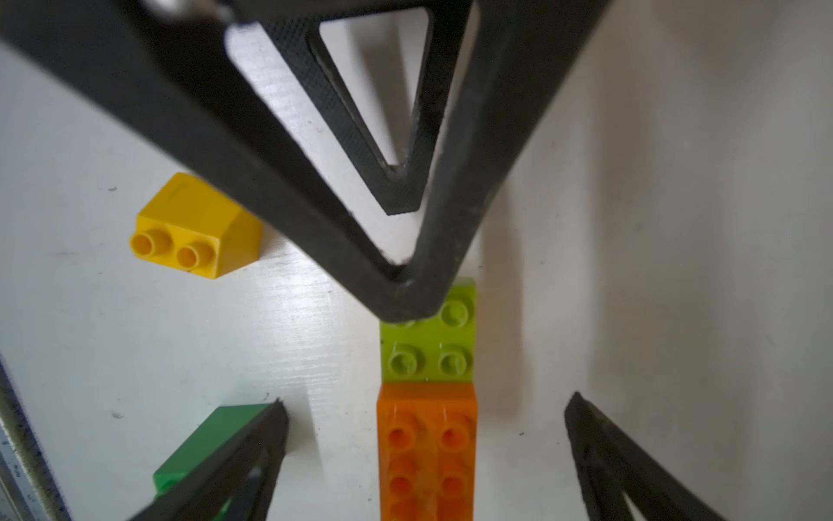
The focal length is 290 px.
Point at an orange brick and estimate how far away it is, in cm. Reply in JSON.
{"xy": [426, 415], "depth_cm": 9.0}
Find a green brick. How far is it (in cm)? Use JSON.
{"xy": [227, 420], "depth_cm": 14.7}
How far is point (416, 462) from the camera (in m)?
0.093
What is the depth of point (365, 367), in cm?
15.2
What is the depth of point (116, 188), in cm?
13.1
